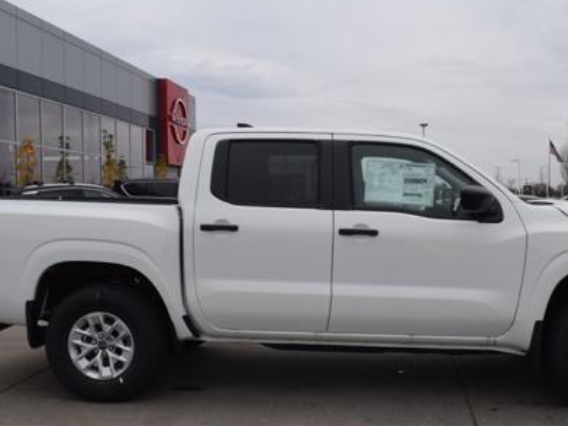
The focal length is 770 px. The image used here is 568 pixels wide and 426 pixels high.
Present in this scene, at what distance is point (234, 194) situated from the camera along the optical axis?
5498 millimetres

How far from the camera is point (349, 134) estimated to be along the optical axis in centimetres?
554

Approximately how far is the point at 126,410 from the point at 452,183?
279 cm

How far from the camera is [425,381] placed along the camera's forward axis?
611 centimetres

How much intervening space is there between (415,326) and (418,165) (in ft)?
3.71

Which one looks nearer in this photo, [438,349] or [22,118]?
[438,349]

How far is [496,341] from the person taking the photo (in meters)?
5.18

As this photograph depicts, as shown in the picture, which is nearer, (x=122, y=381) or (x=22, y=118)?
(x=122, y=381)

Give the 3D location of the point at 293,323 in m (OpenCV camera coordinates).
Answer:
(0.07, 0.77, 5.36)

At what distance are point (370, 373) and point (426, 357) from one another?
80 centimetres

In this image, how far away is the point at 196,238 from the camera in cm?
541

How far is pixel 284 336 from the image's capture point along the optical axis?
5.44 m

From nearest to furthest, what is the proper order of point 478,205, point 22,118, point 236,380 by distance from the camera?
point 478,205 < point 236,380 < point 22,118

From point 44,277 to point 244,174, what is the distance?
1.62 metres

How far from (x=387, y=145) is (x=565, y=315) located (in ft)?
5.60

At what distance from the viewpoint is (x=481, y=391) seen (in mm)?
5790

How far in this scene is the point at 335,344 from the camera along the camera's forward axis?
543cm

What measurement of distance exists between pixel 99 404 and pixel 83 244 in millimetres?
1168

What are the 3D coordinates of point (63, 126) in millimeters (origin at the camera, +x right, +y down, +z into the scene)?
(-7961, -3105, 28760)

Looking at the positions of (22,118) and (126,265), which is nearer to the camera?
(126,265)

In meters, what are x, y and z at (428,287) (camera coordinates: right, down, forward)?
(0.98, 0.51, 5.17)

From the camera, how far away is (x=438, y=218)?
5226 millimetres

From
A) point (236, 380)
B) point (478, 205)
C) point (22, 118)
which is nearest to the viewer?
point (478, 205)
